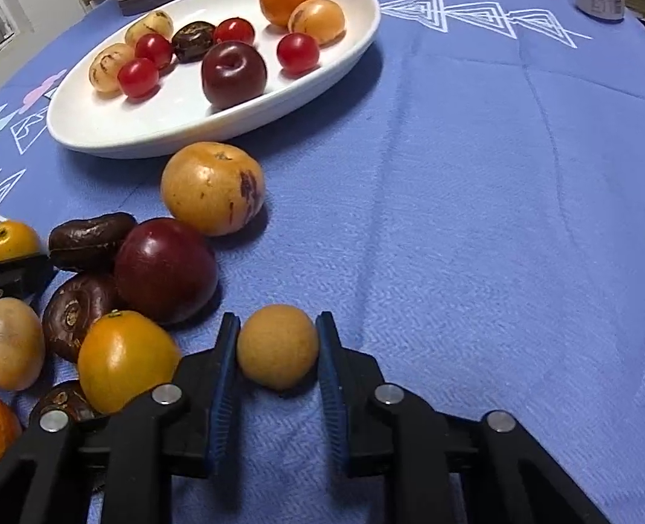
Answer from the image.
The camera is separated from the spot at pixel (x=177, y=112) by 0.211 m.
Looking through the camera, the spot at pixel (x=525, y=317) is about 0.124 m away.
Straight-line distance, the spot at pixel (x=327, y=74) to the spot at pixel (x=479, y=398): 0.156 m.
